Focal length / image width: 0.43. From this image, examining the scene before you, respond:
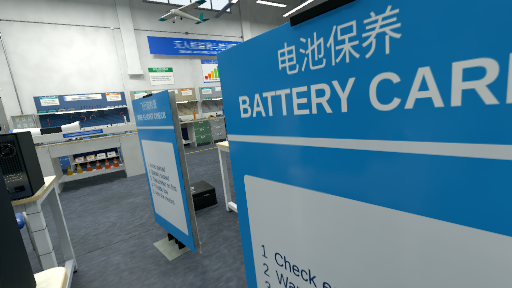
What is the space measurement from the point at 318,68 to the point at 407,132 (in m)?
0.188

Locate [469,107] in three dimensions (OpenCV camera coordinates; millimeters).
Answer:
(270, -46, 291)

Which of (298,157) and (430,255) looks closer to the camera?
(430,255)

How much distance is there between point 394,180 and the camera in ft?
1.224

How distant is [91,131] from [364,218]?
4.744 metres

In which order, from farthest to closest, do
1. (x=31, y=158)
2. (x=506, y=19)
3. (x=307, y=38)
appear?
(x=31, y=158), (x=307, y=38), (x=506, y=19)

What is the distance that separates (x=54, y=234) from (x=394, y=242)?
3.164 meters

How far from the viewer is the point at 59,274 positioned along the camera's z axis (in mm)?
546

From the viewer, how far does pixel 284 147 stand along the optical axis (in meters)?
0.535

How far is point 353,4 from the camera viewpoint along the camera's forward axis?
1.202ft

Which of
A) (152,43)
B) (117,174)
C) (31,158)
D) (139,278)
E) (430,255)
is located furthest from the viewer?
(152,43)

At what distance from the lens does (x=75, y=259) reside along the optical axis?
1756 mm

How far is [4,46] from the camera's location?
5.165m

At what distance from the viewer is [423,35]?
1.018 feet

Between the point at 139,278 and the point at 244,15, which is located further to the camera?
the point at 244,15

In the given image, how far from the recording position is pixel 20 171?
3.811 feet

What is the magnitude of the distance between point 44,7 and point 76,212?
219.64 inches

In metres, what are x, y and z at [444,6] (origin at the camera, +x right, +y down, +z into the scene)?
(0.238, -0.173, 0.290)

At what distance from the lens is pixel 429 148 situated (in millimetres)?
330

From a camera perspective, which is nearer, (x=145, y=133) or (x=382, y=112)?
(x=382, y=112)

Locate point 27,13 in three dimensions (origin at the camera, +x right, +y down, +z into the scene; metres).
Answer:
(-5.296, -3.024, 5.323)

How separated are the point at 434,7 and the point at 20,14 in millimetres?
8006

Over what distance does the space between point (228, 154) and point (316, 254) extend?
4989 mm
